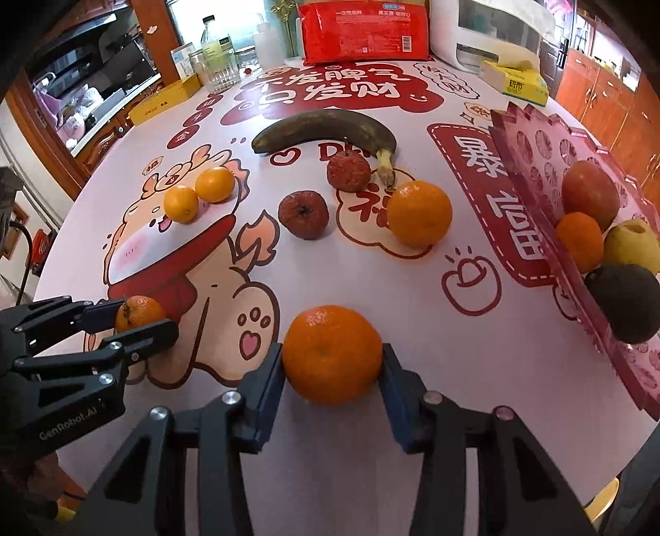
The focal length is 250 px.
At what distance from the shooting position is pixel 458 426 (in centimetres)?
6.1

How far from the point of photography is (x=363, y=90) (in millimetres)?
280

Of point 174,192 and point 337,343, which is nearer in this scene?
point 337,343

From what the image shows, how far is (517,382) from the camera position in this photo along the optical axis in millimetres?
110

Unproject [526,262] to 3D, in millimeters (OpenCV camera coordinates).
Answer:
(143, -16, 142)

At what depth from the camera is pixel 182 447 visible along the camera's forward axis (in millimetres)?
61

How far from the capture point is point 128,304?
4.67 inches

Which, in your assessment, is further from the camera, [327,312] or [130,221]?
[130,221]

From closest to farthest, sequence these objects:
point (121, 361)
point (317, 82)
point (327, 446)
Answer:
1. point (121, 361)
2. point (327, 446)
3. point (317, 82)

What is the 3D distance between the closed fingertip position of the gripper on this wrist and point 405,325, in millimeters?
43

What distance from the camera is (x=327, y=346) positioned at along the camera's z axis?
9.8cm

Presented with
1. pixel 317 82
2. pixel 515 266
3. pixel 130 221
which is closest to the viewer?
pixel 515 266

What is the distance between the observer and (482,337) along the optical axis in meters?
0.125

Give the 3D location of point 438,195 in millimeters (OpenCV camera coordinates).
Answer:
(62, -51, 130)

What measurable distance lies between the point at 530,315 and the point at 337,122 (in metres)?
0.218

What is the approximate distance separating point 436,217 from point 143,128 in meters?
0.622

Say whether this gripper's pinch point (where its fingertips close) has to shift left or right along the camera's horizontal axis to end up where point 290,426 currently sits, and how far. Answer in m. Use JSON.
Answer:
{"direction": "left", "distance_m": 0.022}

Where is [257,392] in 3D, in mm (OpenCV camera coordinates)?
(-26, 39, 82)

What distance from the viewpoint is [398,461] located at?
102mm

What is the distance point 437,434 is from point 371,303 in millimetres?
90

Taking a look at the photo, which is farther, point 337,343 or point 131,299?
point 131,299

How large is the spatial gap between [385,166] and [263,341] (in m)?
0.151

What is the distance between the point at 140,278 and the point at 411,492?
0.244 m

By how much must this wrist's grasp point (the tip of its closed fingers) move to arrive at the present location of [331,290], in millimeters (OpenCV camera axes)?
(0, -32, 19)

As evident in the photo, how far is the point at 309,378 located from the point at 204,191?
0.550ft

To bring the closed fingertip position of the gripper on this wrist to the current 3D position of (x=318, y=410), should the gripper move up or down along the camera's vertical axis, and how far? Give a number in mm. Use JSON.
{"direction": "down", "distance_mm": 29}

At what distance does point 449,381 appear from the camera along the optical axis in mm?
118
